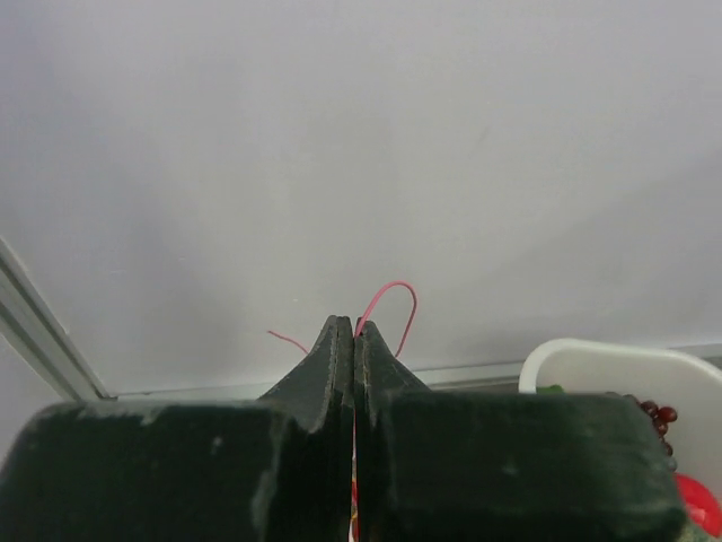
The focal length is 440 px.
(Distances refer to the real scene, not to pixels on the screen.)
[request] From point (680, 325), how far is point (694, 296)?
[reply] 92 mm.
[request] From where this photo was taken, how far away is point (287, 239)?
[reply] 403 mm.
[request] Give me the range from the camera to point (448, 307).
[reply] 536 mm.
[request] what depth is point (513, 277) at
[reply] 505 mm.
